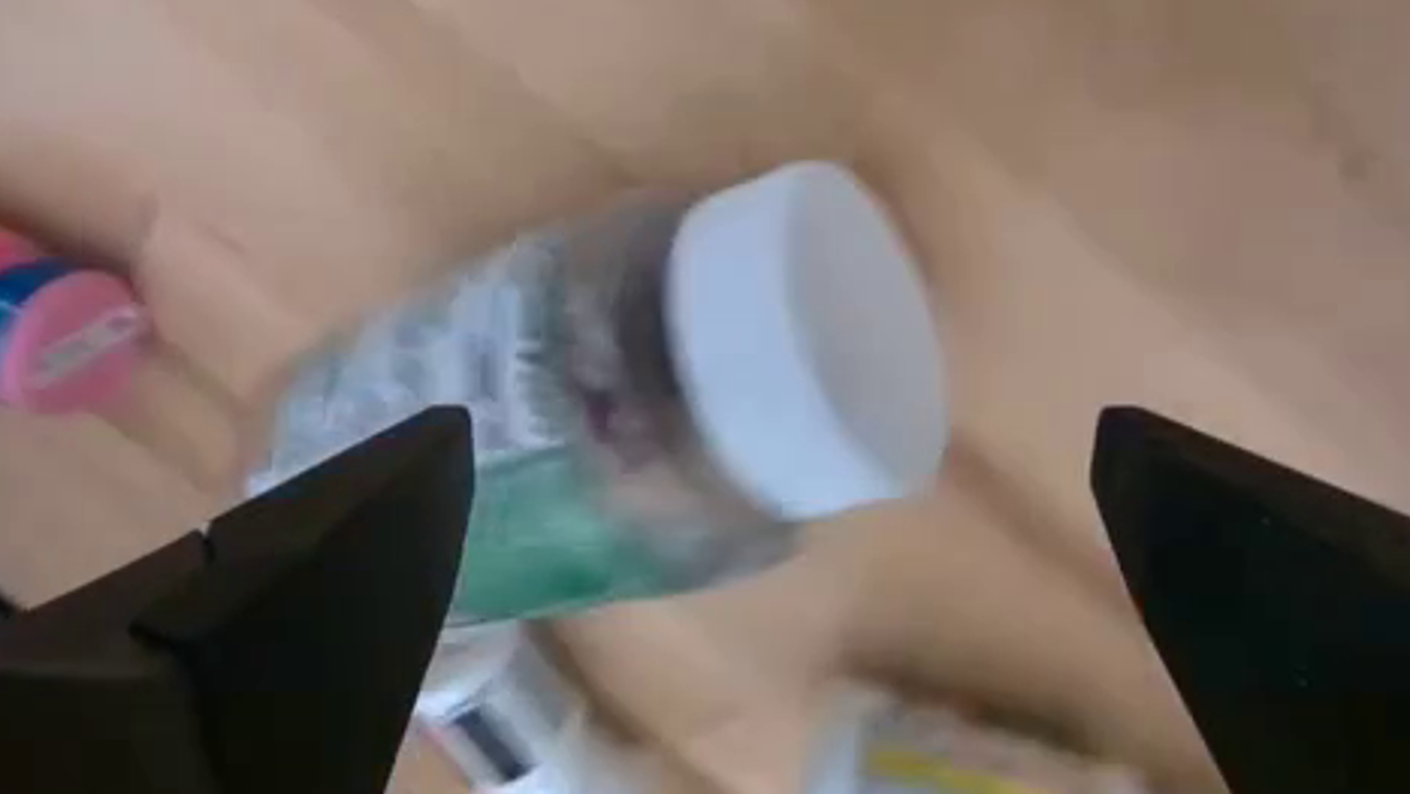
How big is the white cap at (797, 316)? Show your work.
True size: about 4.6 cm
Opposite edges: (762, 175), (845, 509)
Apparent size = sqrt((845 - 762)^2 + (509 - 175)^2) = 344 px
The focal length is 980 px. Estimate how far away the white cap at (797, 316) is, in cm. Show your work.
Distance from the camera = focal length * true size / apparent size = 980 * 4.6 / 344 = 13.1 cm
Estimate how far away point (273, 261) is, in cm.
22.6
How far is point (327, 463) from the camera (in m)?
0.089
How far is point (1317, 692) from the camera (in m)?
0.074
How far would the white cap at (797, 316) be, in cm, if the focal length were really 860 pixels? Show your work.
Distance from the camera = focal length * true size / apparent size = 860 * 4.6 / 344 = 11.5 cm
